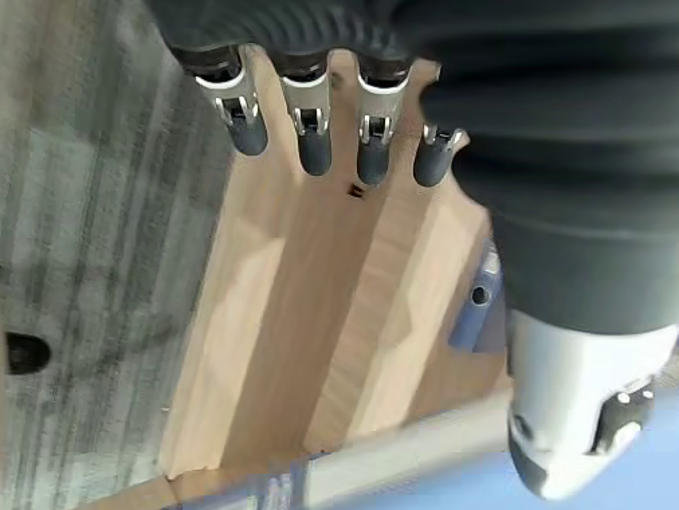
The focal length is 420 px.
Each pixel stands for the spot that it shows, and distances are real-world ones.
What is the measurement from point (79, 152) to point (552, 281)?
0.689m

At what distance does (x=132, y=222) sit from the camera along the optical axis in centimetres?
68.2

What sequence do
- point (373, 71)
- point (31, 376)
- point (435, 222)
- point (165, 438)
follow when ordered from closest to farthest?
point (373, 71) < point (435, 222) < point (31, 376) < point (165, 438)

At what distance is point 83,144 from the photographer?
0.606 m

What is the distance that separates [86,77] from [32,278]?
0.297 metres

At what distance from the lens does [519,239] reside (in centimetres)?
6.7

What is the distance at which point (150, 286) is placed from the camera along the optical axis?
73.7 cm

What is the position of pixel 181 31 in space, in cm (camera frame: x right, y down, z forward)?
(-3.2, -4.5, 8.8)

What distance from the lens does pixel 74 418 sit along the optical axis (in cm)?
72.0

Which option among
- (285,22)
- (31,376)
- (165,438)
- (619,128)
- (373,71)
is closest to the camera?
(619,128)

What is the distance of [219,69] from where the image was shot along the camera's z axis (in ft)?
0.414

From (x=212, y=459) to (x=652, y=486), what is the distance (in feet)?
2.875

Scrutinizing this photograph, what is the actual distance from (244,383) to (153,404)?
0.179 meters

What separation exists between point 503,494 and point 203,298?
675 mm

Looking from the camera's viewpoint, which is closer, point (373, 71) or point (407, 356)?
point (373, 71)

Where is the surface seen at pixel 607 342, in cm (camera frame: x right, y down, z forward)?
(4.2, 1.4, 6.5)

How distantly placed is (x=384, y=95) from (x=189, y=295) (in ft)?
2.355

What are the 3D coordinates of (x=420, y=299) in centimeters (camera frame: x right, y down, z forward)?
(9.6, 5.3, 48.9)

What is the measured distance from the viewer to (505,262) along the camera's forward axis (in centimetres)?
7.3

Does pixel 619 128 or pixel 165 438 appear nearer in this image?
pixel 619 128

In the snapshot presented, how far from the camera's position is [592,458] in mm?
78

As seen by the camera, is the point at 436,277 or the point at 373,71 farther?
the point at 436,277

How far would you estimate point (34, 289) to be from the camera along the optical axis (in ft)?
2.043
